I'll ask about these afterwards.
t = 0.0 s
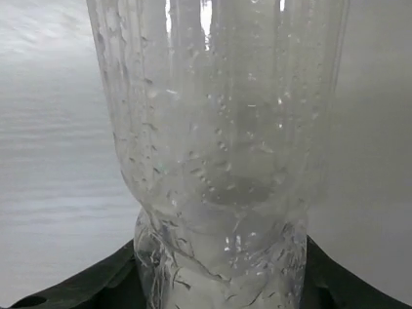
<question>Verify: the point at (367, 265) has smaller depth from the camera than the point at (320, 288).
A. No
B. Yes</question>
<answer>A</answer>
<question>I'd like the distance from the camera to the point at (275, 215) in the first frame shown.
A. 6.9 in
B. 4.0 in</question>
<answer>B</answer>
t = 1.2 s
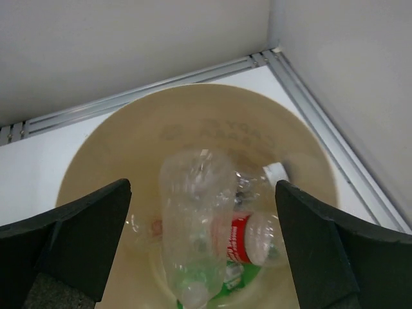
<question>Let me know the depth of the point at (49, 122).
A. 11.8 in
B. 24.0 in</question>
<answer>B</answer>
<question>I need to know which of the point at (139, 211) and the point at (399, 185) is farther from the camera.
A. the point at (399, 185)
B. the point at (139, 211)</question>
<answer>A</answer>
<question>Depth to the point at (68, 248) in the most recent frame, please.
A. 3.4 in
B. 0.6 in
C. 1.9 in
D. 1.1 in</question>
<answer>A</answer>
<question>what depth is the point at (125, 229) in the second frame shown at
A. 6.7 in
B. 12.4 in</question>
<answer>B</answer>
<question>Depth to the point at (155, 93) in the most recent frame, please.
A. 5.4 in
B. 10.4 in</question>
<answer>B</answer>
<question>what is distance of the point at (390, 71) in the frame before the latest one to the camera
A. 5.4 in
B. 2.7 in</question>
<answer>A</answer>
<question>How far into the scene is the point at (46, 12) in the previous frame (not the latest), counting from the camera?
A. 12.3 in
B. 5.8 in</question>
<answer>B</answer>
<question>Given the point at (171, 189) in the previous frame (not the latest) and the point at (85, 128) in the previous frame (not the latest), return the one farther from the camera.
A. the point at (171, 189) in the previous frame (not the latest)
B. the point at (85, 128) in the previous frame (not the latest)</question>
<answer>B</answer>
